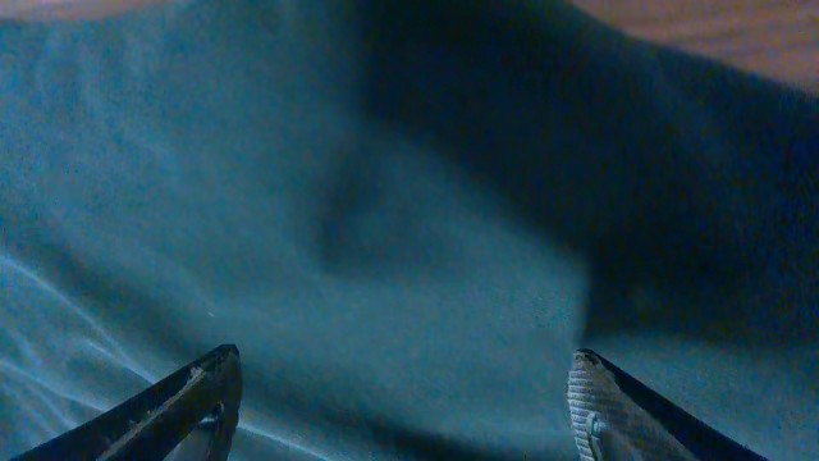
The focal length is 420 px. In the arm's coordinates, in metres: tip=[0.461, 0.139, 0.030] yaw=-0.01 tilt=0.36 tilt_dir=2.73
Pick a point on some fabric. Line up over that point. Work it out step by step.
Fabric: at (390, 295)
Going straight down, the gripper lands at: (438, 321)
Offset right in the picture ≈ -0.015 m
Offset up in the picture ≈ 0.006 m
Picture right, in the arm's axes = (cos(yaw), sin(yaw)) = (cos(-0.01), sin(-0.01)) = (1.000, -0.010)
Picture up, in the arm's axes = (-sin(yaw), cos(yaw)) = (0.010, 1.000)
Move = offset right × picture right + offset up × picture up = -0.015 × (1.000, -0.010) + 0.006 × (0.010, 1.000) = (-0.015, 0.006) m
New position = tip + move = (0.461, 0.139) + (-0.015, 0.006) = (0.446, 0.145) m
Distance to move = √((-0.015)² + 0.006²) = 0.016 m
Lined up before moving (within 0.02 m)? 0.016 < 0.02, so yes
